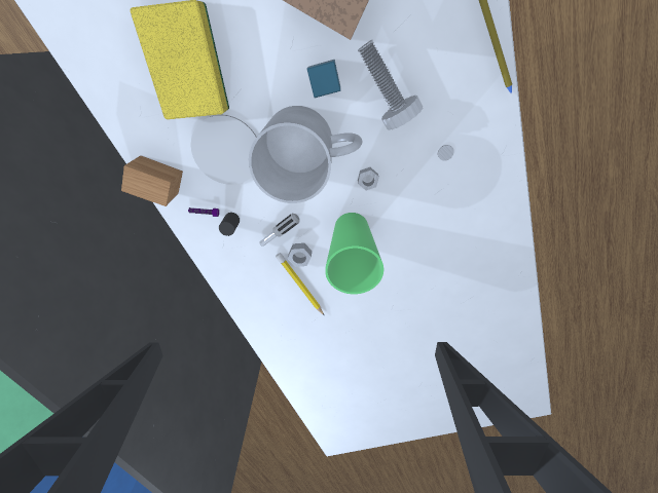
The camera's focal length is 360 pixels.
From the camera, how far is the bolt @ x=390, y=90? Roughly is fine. The camera is 406 millimeters from the bolt @ x=390, y=90.
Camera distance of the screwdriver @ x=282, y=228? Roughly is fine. 517 millimeters.
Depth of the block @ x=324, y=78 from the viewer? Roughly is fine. It's about 401 millimeters away.
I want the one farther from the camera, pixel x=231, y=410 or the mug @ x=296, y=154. Farther: pixel x=231, y=410
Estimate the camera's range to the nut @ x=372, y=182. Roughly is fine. 488 millimeters.
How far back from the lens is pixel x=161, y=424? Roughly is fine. Looks like 740 millimeters.
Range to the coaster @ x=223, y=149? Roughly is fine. About 473 millimeters from the camera.
